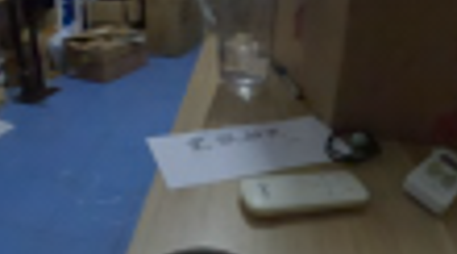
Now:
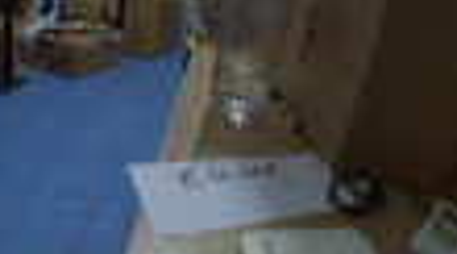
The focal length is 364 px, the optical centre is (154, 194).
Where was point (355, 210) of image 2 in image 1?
[350, 159]
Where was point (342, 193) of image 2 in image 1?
[338, 145]
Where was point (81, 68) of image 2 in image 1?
[109, 72]
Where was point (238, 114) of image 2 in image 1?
[245, 90]
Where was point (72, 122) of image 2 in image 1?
[106, 124]
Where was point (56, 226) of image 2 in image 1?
[98, 222]
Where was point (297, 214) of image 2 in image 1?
[295, 165]
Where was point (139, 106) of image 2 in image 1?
[169, 102]
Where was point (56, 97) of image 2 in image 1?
[88, 102]
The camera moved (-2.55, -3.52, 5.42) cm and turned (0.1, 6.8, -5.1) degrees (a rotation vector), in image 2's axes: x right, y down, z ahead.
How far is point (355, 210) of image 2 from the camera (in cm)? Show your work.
In image 1: (350, 159)
Lens distortion: too large to triangulate
Depth ~ 31.7 cm
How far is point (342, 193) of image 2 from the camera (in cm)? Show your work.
In image 1: (338, 145)
Lens distortion: too large to triangulate
Depth ~ 33.4 cm
